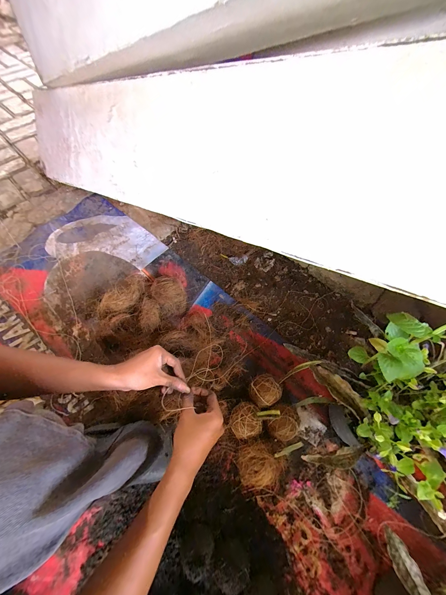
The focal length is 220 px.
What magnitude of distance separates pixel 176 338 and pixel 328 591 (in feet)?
1.77

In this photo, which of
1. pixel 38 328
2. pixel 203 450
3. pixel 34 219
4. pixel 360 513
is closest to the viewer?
pixel 203 450

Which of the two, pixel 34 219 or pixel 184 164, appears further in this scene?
pixel 34 219

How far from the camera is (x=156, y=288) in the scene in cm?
60.9

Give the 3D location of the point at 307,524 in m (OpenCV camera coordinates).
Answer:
(0.168, 0.449, 0.442)

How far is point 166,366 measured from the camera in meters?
0.42

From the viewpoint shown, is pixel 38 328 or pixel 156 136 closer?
pixel 156 136

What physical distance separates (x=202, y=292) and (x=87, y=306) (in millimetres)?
340

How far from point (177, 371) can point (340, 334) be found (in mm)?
478

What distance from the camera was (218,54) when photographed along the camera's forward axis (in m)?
0.40

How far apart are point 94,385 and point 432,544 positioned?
2.115 ft

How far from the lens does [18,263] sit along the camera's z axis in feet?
2.35

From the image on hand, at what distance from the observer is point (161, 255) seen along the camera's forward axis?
739 millimetres

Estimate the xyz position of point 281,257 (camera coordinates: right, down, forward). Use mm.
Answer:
(193, -132, 736)

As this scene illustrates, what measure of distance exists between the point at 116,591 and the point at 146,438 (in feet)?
0.49

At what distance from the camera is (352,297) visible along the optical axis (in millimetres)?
649

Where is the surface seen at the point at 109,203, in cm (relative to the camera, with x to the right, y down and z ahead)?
(-43.2, -35.9, 85.4)

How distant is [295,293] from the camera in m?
0.69

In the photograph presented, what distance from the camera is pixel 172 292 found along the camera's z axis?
609mm

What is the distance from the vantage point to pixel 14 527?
141 millimetres

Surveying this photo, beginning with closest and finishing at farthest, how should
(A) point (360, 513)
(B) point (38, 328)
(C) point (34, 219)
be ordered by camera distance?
(A) point (360, 513) → (B) point (38, 328) → (C) point (34, 219)

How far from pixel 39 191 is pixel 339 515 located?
137.4 centimetres

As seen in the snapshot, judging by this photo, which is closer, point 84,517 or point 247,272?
point 84,517
